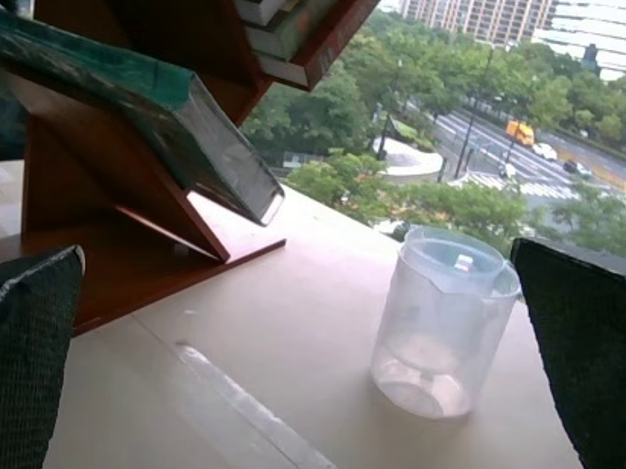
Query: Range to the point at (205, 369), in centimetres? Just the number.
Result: 43.3
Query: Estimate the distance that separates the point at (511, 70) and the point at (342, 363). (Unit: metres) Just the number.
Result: 0.798
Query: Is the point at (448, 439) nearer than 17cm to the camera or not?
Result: No.
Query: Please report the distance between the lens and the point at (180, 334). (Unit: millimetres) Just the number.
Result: 462
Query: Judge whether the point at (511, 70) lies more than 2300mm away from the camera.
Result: No.
